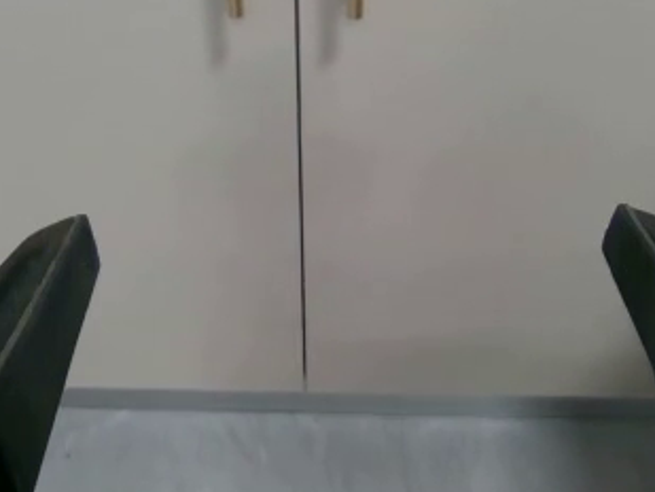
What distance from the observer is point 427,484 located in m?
0.80

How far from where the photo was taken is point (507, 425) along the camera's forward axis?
85.9 centimetres

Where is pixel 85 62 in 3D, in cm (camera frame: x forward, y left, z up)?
(51.5, 18.5, 13.9)

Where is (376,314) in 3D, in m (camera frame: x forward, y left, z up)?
(0.688, -0.046, -0.069)

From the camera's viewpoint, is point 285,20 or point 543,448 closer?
point 285,20

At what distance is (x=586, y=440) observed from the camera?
84.5 centimetres

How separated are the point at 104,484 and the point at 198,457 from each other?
0.368 feet

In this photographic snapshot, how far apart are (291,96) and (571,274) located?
0.32 meters

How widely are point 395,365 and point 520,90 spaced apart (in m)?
0.33

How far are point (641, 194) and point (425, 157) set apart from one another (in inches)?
7.48

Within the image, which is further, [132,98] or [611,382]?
[611,382]

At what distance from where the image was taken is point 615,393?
0.76 m

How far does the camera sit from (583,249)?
0.63 meters

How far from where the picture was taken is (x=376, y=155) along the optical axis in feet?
1.86

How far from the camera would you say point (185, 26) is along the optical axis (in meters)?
0.50

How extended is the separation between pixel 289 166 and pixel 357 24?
0.13 m

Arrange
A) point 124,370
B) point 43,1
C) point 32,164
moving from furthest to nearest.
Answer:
point 124,370
point 32,164
point 43,1

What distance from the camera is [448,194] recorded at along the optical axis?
593 millimetres

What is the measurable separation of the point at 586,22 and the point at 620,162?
5.11 inches

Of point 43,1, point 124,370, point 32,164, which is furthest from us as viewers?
point 124,370

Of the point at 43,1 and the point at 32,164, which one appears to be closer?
the point at 43,1

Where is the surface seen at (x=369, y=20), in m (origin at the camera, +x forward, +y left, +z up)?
(0.495, -0.028, 0.161)

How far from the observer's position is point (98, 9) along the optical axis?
1.605ft
